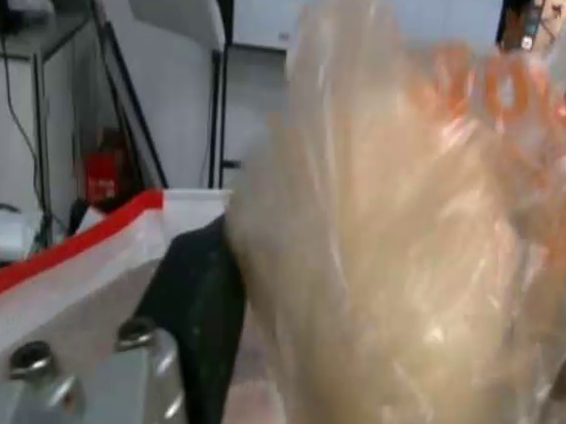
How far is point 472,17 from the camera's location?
2.811 metres

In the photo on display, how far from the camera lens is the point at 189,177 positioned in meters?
3.081

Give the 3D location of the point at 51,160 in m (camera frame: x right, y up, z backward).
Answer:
(-0.858, 0.145, -1.917)

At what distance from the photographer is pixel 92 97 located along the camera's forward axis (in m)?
2.774

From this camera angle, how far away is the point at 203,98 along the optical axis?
296.9 cm

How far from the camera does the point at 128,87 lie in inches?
109.05

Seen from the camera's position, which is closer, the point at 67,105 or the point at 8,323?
the point at 8,323

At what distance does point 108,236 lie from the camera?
0.255 metres

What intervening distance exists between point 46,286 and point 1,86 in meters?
1.655

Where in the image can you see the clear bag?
(422, 270)

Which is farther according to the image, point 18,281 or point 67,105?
point 67,105

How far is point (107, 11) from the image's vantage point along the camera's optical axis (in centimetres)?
277.9

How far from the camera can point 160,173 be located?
9.727 feet

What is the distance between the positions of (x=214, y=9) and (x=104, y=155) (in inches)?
50.98

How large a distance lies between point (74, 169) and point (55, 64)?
532mm

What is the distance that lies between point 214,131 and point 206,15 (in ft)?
1.797

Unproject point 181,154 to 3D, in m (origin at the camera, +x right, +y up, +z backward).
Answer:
(-0.609, 0.267, -3.062)
